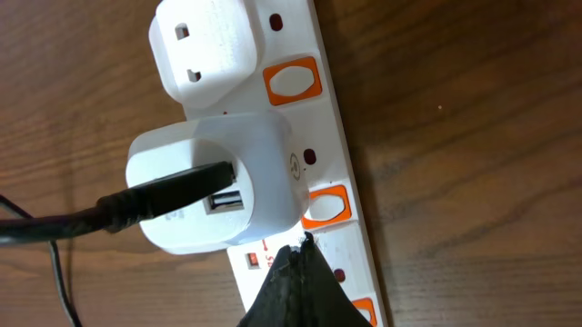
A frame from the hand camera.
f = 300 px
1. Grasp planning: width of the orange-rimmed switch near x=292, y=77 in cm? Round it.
2
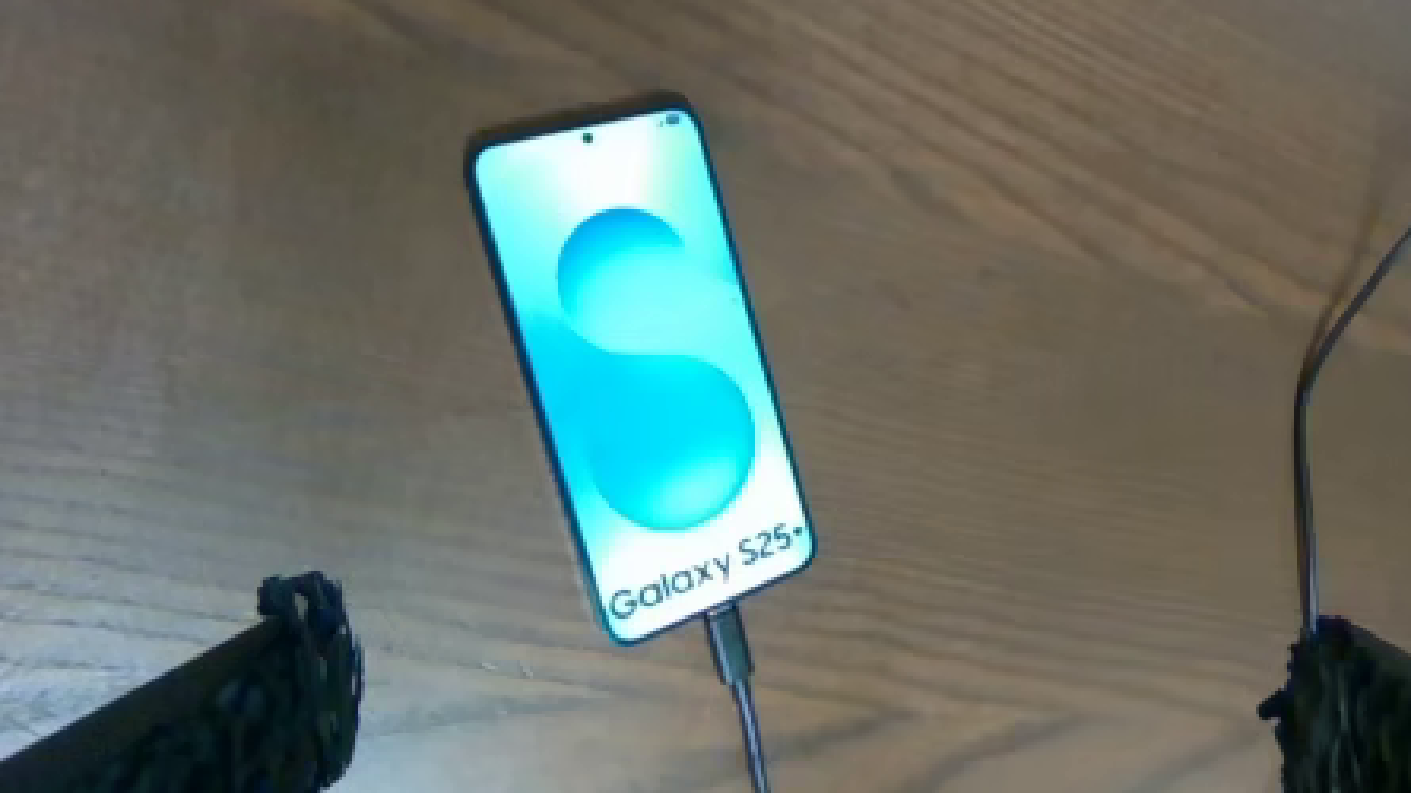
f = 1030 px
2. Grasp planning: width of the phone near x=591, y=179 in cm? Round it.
7
